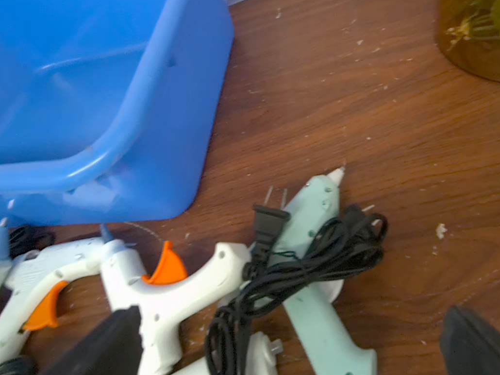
Which is more near to the fingers, the pale blue glue gun or the orange trigger at x=172, y=271? Answer in JSON.
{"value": "pale blue glue gun"}

